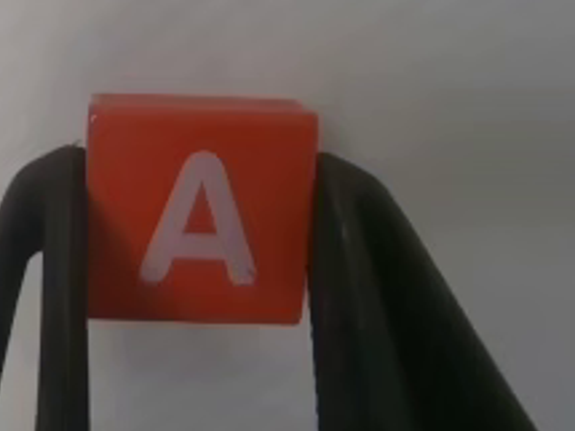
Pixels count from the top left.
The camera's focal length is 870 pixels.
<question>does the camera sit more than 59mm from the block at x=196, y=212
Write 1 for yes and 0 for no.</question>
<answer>1</answer>
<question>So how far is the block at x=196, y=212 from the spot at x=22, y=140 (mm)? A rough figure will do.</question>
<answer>32</answer>
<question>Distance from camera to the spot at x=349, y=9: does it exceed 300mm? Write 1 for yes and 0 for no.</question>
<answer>0</answer>
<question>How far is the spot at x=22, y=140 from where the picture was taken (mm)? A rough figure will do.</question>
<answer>126</answer>
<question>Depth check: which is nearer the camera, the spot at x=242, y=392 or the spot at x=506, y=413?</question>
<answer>spot at x=506, y=413</answer>
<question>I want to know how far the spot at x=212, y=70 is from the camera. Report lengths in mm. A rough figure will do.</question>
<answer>129</answer>
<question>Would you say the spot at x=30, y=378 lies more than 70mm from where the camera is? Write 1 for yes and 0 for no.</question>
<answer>1</answer>
